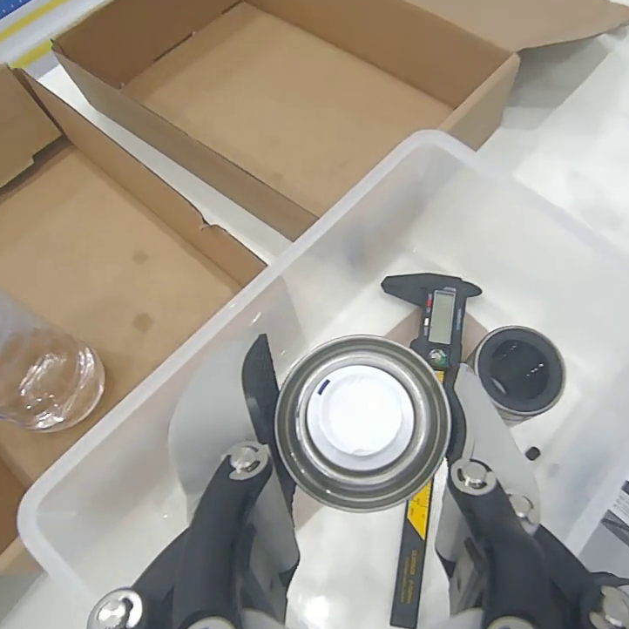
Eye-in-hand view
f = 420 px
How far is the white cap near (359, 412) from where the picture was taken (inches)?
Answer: 4.3
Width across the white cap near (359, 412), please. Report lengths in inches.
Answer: 1.1
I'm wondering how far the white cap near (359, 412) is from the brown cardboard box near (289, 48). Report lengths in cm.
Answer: 45.2
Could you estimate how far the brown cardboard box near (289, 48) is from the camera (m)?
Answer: 0.405
